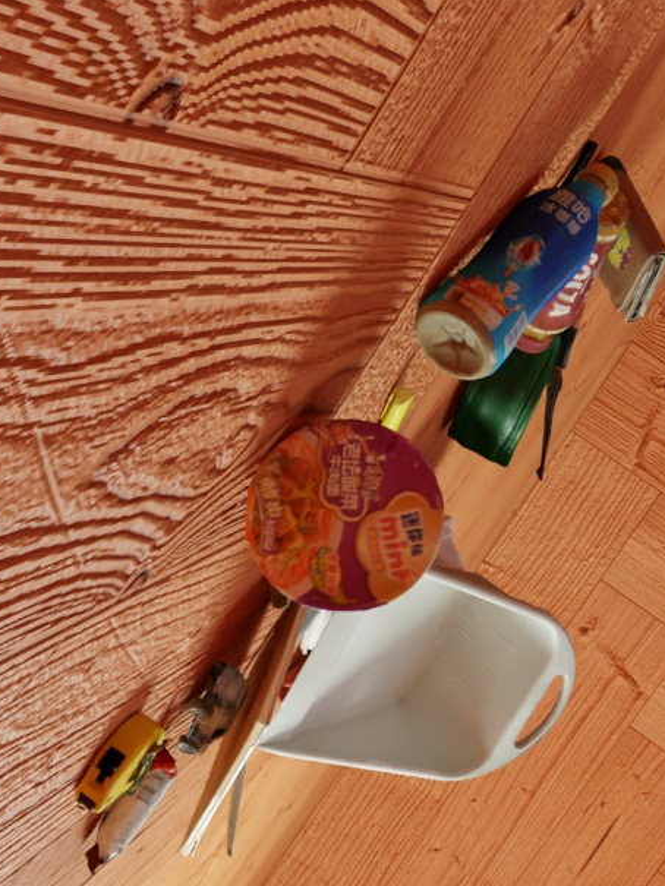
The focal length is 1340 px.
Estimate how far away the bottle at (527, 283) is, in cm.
93.0
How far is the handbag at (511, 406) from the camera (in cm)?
127.3
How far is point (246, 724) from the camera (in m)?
1.00
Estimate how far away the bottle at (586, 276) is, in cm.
113.2
